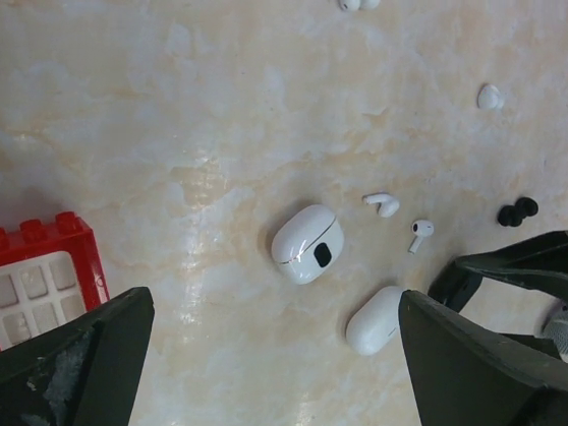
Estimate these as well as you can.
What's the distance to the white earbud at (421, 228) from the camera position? 37.5 cm
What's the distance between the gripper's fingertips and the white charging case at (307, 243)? 14.5 cm
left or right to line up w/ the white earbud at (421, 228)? right
